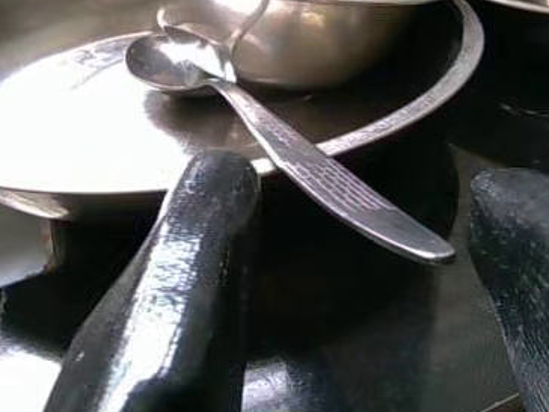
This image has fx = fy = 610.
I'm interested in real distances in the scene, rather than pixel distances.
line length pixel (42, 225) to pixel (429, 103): 114mm.
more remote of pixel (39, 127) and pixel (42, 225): Pixel (39, 127).
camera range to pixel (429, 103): 156mm.
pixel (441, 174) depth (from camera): 185mm.
